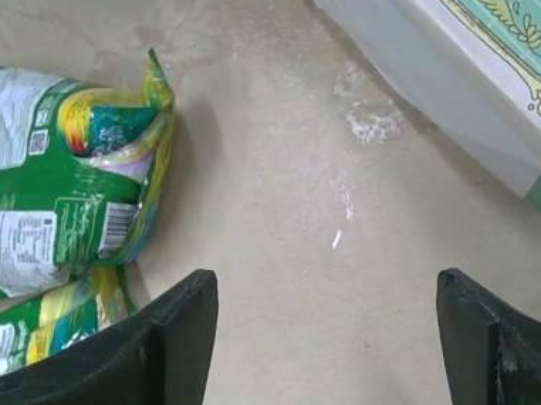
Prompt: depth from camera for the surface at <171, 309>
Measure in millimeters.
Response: About 115 mm.

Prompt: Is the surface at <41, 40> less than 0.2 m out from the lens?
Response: no

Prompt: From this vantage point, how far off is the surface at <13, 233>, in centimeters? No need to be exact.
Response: Maybe 27 cm.

